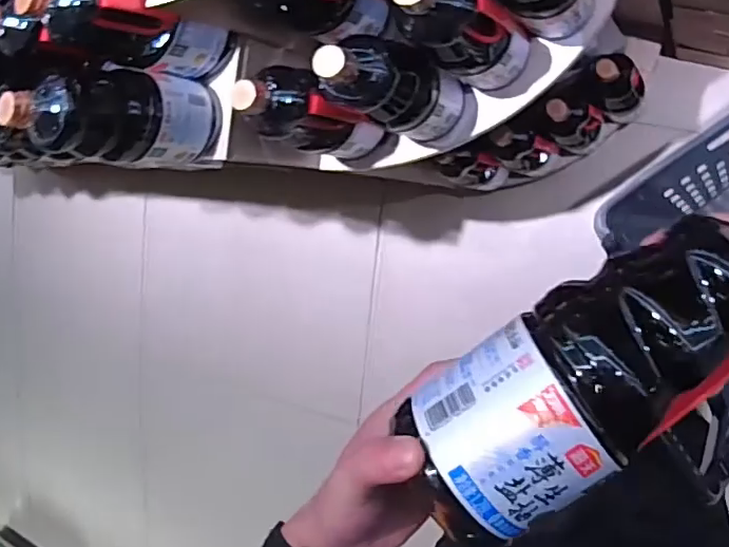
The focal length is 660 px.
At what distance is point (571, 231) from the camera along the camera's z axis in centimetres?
133.7

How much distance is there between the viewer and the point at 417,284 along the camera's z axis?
152.6 cm

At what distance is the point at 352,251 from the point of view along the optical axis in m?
1.613

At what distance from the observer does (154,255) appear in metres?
1.932

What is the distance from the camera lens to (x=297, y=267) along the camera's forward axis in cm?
169.4

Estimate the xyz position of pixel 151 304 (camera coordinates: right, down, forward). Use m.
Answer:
(-0.660, 0.082, 1.957)

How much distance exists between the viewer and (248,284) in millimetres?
1779

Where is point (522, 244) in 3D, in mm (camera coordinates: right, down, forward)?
(342, -68, 1402)

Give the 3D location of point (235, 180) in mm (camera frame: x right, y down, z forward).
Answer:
(-351, -259, 1768)

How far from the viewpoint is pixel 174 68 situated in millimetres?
682

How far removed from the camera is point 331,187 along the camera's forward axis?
161.7 centimetres

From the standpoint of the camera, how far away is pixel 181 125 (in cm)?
67.9
